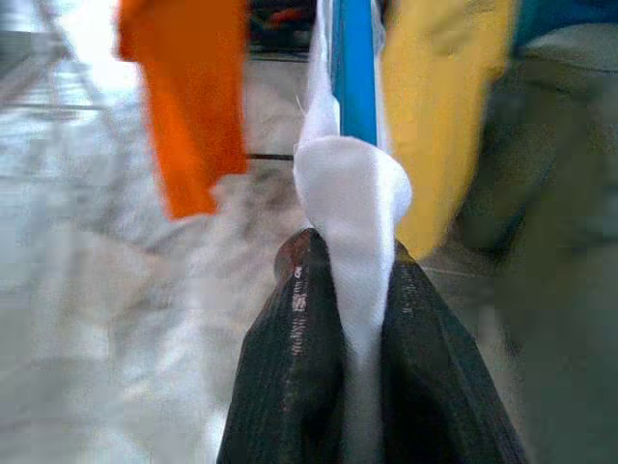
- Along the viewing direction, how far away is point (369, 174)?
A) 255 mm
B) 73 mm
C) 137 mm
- B
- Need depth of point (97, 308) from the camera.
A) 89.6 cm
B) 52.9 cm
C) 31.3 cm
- A
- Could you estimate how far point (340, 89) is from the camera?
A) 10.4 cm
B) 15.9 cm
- A
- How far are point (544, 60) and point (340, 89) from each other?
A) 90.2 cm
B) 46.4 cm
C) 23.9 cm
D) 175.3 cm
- A
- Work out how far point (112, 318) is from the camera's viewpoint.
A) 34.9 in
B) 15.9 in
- A
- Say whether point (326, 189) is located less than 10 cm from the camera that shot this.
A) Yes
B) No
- A
